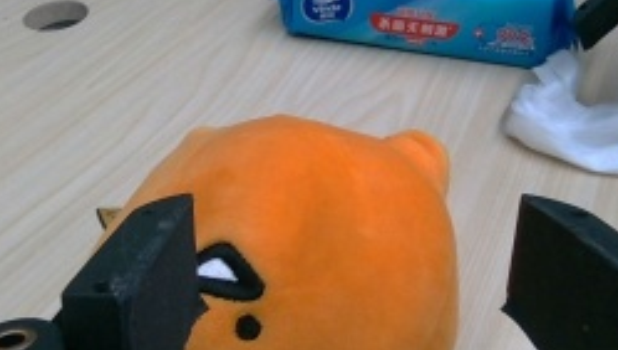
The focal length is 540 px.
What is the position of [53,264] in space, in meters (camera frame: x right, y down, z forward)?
(-0.125, 0.044, 0.261)

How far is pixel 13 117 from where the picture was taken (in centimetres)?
34.0

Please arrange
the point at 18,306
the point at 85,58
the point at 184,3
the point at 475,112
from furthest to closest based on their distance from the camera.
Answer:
1. the point at 184,3
2. the point at 85,58
3. the point at 475,112
4. the point at 18,306

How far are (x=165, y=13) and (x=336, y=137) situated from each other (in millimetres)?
314

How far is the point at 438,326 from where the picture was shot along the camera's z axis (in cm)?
15.3

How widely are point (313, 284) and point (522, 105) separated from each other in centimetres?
23.5

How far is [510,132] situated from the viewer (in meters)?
0.328

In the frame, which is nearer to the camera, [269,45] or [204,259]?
[204,259]

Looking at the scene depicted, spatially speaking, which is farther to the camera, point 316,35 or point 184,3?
point 184,3

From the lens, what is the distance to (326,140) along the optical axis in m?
0.168

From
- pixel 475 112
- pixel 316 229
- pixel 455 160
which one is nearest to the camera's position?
pixel 316 229

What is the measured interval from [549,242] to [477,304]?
0.170 meters

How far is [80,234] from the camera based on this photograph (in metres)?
0.274

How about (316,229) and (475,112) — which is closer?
(316,229)

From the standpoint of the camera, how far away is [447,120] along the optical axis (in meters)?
0.343

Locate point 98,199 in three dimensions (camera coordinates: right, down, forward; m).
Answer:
(-0.115, 0.014, 0.292)

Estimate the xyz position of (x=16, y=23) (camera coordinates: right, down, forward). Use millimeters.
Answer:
(-229, -118, 423)

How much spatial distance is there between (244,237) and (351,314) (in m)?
0.034

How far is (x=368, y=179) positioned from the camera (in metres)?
0.162

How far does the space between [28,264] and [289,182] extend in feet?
0.579

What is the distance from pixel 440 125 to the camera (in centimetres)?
33.9

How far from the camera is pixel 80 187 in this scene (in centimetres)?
29.8

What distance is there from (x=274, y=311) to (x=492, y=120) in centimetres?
26.1
